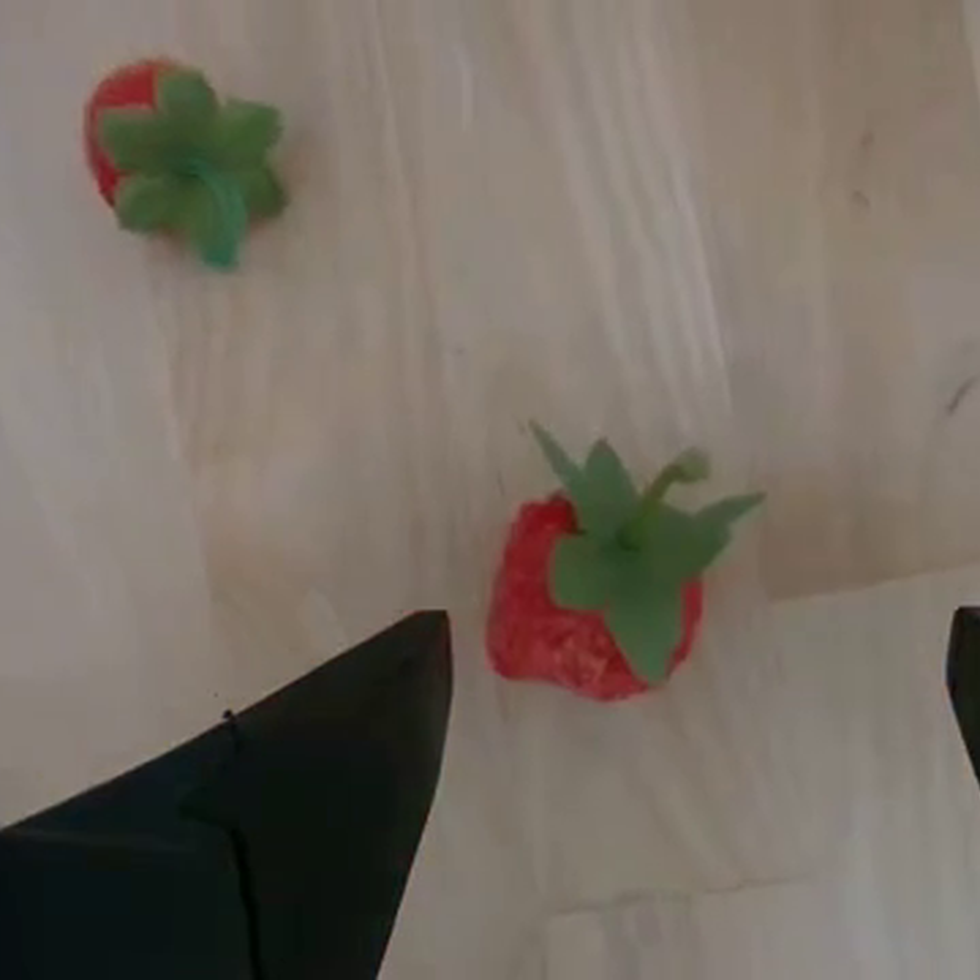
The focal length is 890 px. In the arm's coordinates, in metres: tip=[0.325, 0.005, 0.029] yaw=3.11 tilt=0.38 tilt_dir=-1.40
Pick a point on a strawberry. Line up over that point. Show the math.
Strawberry: pixel (178, 145)
Going straight down, the gripper lands at: (695, 610)
Error right in the picture ≈ -0.078 m
Error up in the picture ≈ 0.073 m
Picture right, in the arm's axes = (cos(yaw), sin(yaw)) = (cos(3.11), sin(3.11)) = (-1.000, 0.032)
Picture up, in the arm's axes = (-sin(yaw), cos(yaw)) = (-0.032, -1.000)
Move = error right × picture right + error up × picture up = -0.078 × (-1.000, 0.032) + 0.073 × (-0.032, -1.000) = (0.076, -0.075) m
Target = tip + move = (0.325, 0.005) + (0.076, -0.075) = (0.401, -0.070) m
Length of the move = √(0.076² + (-0.075)²) = 0.107 m
Lined up before the move (within 0.02 m)? 0.107 ≥ 0.02, so no
